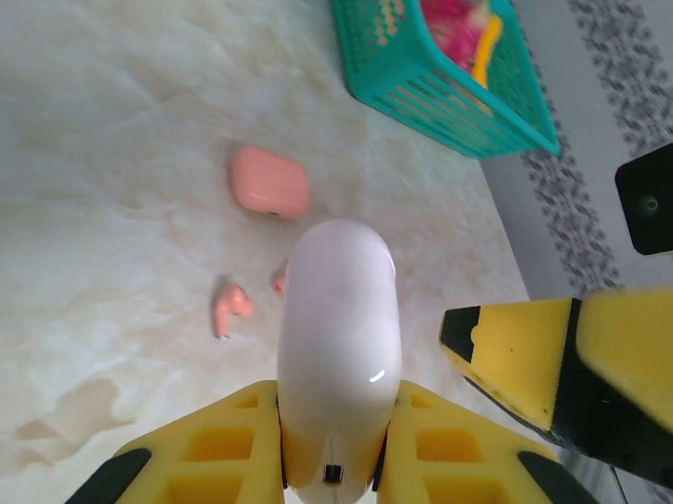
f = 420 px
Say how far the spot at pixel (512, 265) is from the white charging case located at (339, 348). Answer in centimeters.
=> around 59.5 centimeters
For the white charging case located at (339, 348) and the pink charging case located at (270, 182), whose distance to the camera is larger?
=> the pink charging case
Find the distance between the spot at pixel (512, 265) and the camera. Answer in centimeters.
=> around 59.9 centimeters
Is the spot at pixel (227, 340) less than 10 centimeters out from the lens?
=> nope
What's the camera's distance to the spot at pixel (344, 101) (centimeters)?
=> around 40.7 centimeters
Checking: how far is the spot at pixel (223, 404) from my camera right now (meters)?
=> around 0.076 meters
